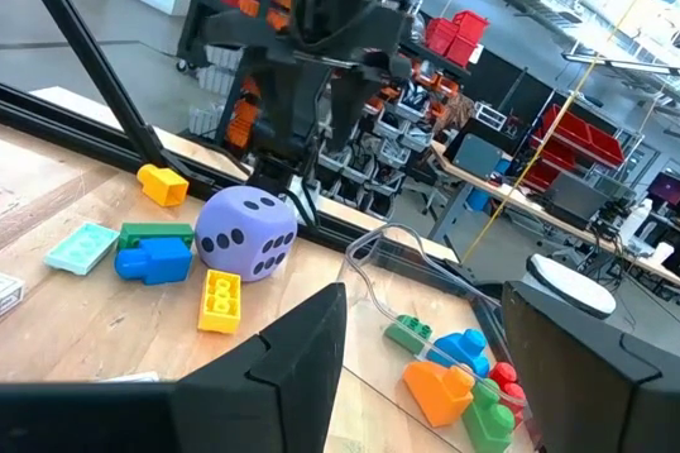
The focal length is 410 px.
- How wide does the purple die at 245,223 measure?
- 10.1 cm
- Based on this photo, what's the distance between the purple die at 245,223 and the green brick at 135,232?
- 10.0 cm
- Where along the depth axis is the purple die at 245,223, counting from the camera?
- 41.3 cm
